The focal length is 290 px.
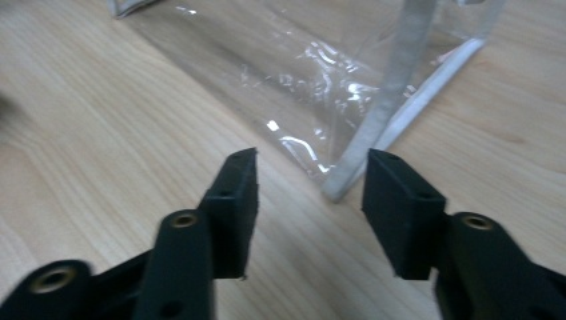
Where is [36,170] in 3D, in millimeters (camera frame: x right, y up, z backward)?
(-137, -6, -160)

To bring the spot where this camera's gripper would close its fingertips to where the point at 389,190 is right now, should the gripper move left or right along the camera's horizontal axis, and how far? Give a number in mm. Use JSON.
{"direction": "right", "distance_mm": 21}

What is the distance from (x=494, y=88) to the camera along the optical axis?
0.209 meters

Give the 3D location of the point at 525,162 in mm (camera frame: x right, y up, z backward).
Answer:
(145, -1, -172)

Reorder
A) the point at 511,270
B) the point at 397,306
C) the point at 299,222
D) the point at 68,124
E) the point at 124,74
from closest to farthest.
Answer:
the point at 511,270, the point at 397,306, the point at 299,222, the point at 68,124, the point at 124,74

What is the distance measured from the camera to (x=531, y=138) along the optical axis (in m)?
0.183

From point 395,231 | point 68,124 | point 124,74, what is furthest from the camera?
point 124,74

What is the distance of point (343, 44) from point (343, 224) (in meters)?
0.155

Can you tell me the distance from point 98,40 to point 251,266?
0.218 meters

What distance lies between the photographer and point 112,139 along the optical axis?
0.570 ft

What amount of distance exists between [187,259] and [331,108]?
0.506 ft

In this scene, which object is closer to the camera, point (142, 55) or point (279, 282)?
point (279, 282)

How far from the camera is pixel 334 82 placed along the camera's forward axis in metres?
0.208

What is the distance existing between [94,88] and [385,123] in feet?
0.628

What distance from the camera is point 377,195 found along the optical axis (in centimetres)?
8.7

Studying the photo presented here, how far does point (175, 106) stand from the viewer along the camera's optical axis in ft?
0.626

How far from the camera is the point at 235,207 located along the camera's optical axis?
0.071 meters

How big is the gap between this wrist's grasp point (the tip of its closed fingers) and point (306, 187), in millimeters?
47

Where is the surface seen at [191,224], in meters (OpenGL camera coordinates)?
(-0.021, -0.015, -0.068)

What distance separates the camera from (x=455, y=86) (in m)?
0.210

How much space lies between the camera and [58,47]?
223 mm

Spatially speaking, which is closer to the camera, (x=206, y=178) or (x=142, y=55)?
(x=206, y=178)

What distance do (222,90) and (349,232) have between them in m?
0.126

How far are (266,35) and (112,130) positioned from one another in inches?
5.45

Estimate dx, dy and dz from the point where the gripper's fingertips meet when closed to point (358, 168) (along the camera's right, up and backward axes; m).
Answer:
(0.028, 0.002, -0.027)

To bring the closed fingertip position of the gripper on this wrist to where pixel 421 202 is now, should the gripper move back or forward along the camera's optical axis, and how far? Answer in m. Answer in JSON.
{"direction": "back", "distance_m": 0.044}

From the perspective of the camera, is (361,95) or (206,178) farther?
(361,95)
